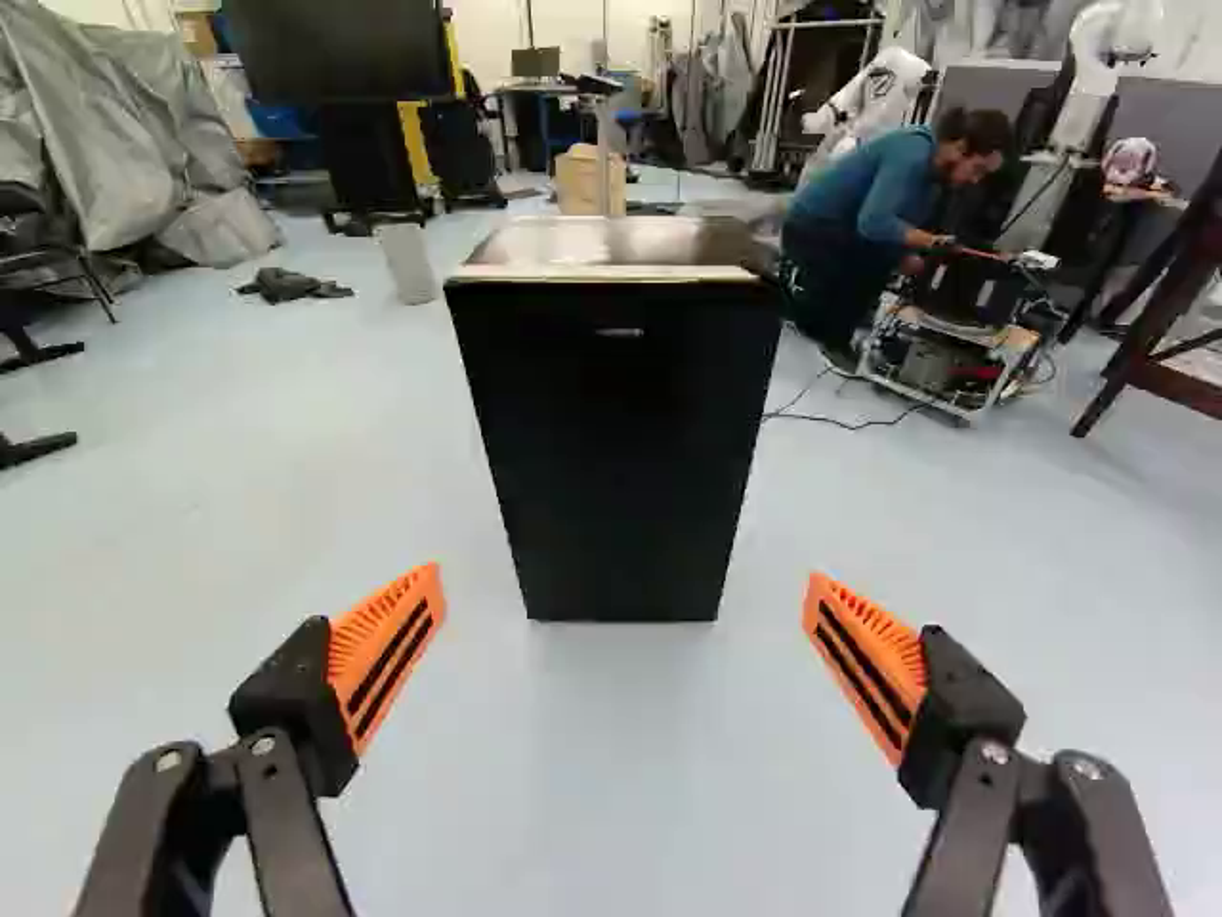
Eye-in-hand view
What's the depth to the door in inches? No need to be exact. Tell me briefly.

The door sits 30 in from the camera.

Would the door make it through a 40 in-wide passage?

Yes

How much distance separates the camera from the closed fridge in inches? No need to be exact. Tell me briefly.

From the lens, the closed fridge is about 23 in away.

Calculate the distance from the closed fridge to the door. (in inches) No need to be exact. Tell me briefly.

The 3D distance between the closed fridge and the door comes to 11 in.

